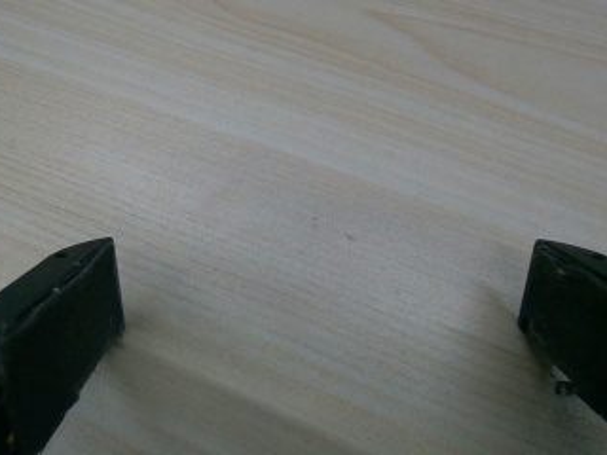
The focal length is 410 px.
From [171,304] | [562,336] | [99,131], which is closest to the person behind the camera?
[562,336]

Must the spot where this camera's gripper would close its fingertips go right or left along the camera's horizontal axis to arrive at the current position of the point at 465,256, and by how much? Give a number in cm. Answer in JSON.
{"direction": "right", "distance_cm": 4.0}

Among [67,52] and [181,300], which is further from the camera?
[67,52]

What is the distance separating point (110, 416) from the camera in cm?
9.0

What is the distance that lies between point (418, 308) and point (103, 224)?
8.6 centimetres

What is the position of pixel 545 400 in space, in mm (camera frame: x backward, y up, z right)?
(-98, -40, 56)

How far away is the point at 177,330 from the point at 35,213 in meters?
0.053

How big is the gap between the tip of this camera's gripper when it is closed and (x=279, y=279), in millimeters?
13

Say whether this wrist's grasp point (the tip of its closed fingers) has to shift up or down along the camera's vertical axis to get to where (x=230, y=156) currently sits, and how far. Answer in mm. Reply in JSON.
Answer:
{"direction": "up", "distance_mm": 27}

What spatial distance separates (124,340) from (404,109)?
106mm

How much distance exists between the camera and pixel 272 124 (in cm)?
12.7

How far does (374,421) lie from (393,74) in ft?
0.350

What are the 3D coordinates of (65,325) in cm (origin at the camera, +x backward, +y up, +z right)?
(-6.5, -1.6, -3.8)

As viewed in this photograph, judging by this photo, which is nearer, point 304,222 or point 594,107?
point 304,222

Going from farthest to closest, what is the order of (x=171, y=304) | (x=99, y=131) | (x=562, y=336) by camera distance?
(x=99, y=131) > (x=171, y=304) > (x=562, y=336)

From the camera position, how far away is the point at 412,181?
122 mm

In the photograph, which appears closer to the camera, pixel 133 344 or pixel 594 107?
pixel 133 344

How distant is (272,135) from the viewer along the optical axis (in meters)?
0.125

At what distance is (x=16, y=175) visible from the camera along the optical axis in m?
0.114

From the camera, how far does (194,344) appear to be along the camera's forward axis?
3.86 inches

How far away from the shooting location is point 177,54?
0.138 meters

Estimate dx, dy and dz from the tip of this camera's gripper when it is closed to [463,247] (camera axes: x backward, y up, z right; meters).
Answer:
(-0.001, 0.001, 0.040)

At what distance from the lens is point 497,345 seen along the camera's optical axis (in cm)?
10.3

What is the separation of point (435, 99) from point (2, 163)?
0.134 m

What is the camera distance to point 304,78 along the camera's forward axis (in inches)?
5.35

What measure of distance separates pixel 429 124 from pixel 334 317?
0.069 metres

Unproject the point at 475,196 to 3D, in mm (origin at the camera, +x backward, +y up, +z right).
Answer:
(-121, 9, 49)
